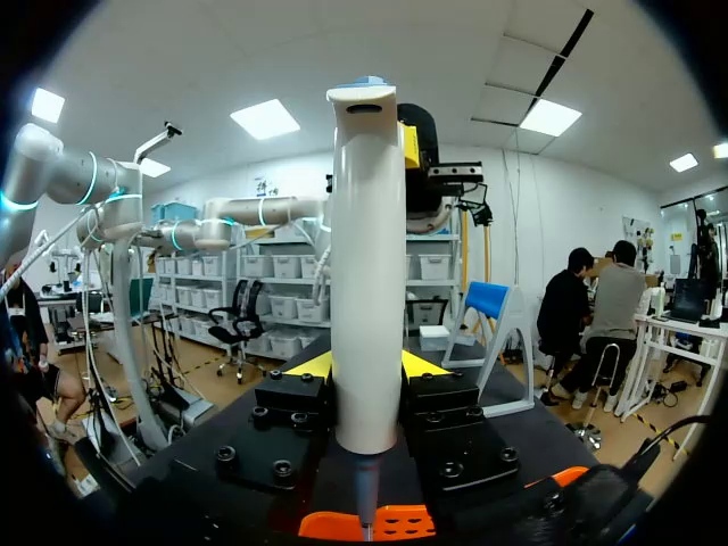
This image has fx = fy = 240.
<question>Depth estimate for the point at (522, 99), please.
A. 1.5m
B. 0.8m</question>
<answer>A.</answer>
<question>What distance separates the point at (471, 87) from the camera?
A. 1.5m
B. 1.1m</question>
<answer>A.</answer>
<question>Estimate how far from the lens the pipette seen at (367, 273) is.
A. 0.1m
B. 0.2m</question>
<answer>A.</answer>
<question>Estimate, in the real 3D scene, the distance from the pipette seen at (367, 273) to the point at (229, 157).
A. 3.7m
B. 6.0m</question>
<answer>A.</answer>
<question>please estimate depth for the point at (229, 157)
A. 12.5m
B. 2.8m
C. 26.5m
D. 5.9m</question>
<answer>B.</answer>
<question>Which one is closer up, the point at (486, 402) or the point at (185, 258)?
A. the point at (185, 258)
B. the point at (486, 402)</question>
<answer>B.</answer>
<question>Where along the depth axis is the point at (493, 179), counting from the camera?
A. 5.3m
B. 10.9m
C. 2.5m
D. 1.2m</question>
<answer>C.</answer>
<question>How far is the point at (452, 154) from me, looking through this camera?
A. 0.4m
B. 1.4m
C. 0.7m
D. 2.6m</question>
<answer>D.</answer>
